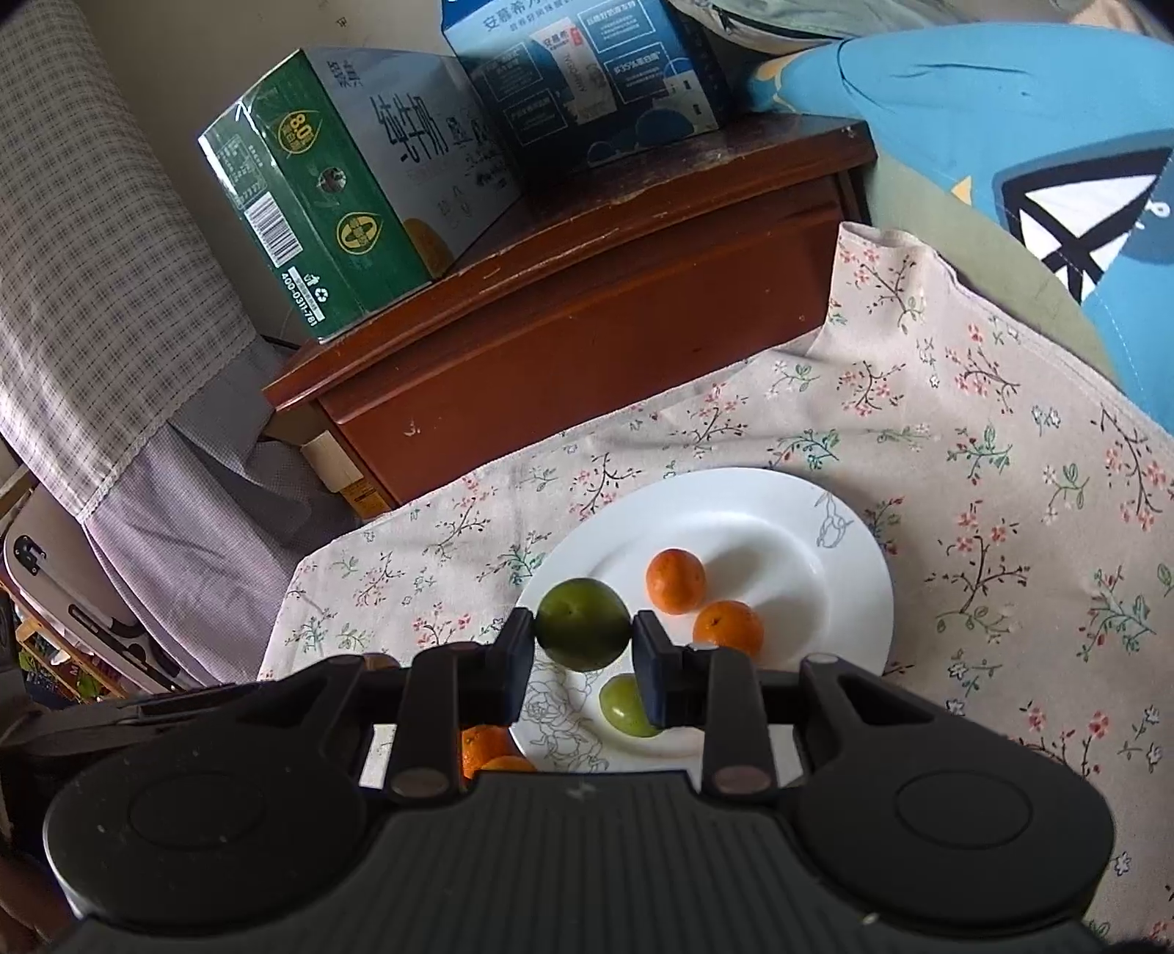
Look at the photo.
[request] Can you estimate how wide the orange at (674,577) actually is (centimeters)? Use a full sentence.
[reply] Edge to edge, the orange at (674,577) spans 3.0 centimetres.
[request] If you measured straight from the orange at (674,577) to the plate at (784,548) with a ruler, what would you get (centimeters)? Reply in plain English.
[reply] Straight-line distance, the orange at (674,577) to the plate at (784,548): 6.5 centimetres.
